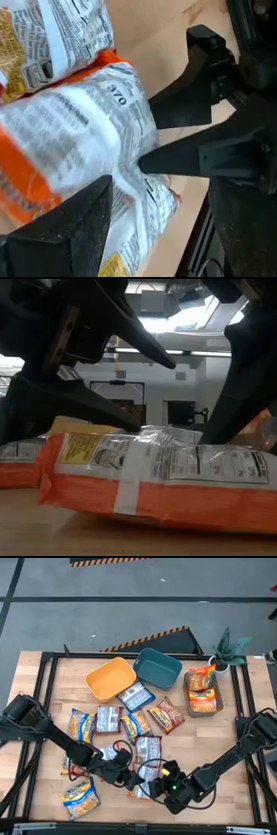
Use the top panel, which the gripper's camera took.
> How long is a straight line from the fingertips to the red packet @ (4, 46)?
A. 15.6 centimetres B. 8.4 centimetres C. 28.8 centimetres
B
